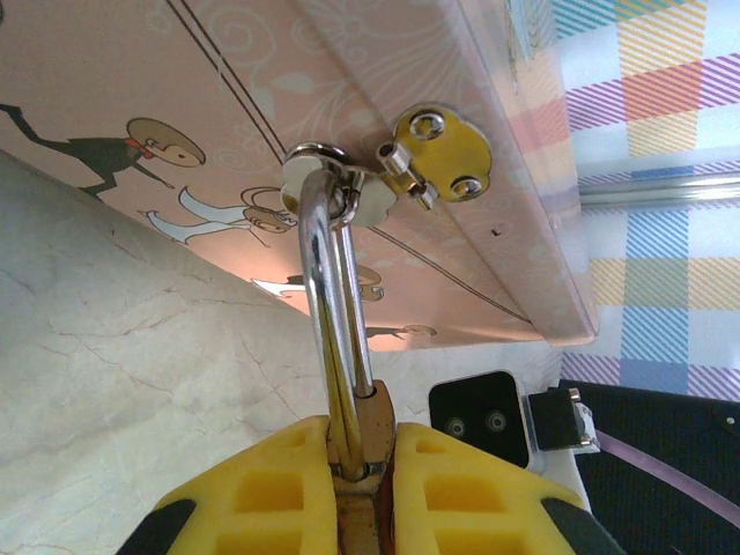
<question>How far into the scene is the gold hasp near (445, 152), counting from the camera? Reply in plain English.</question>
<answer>6.5 cm from the camera.</answer>
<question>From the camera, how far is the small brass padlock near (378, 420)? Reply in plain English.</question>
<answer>Approximately 7.6 cm.</answer>
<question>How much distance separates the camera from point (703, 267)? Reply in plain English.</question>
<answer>Estimated at 70.2 cm.</answer>
